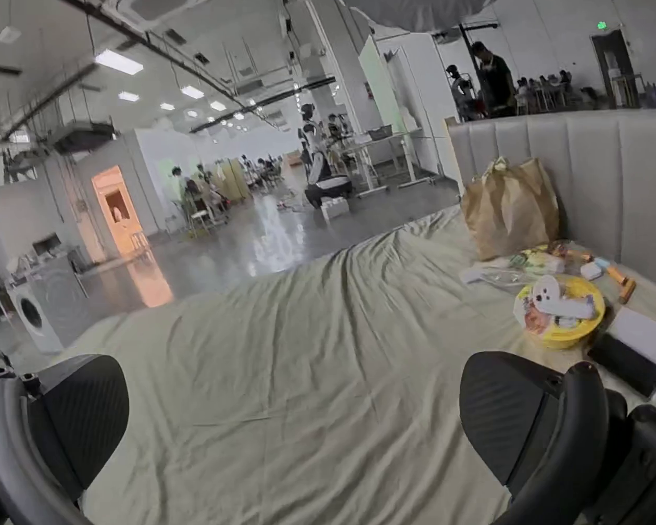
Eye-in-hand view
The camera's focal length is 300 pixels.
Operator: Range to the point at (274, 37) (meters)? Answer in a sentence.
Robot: The depth is 6.14 m.
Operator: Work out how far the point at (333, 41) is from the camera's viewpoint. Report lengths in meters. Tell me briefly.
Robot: 4.85 m.
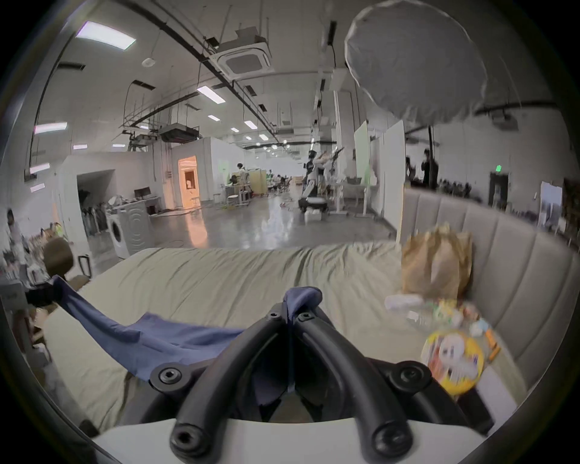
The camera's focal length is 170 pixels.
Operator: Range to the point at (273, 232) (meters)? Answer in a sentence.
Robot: The depth is 2.95 m.
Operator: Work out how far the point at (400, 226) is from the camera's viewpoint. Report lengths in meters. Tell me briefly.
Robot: 0.93 m.
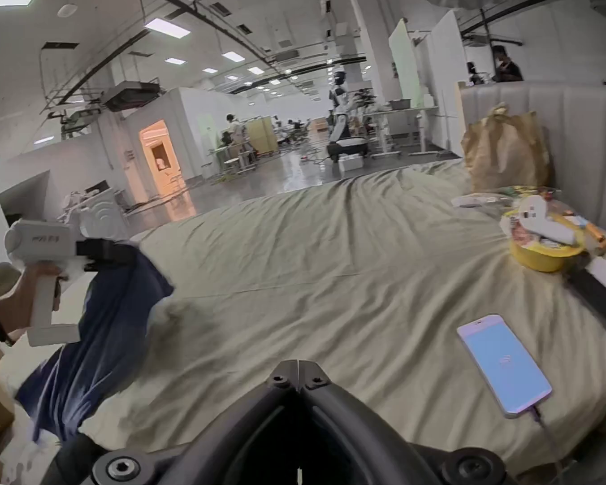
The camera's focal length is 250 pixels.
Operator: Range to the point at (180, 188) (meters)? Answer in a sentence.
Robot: The depth is 6.60 m.
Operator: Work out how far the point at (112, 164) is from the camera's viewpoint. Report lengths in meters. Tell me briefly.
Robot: 5.96 m.
